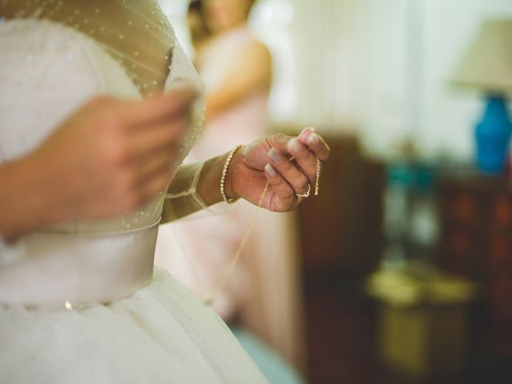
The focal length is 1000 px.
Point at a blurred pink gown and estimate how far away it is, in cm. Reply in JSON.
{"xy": [223, 233], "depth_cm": 234.1}
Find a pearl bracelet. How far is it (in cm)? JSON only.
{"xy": [226, 174], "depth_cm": 122.6}
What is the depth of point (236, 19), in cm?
248.4
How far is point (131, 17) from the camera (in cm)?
112.1
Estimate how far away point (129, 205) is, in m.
0.915
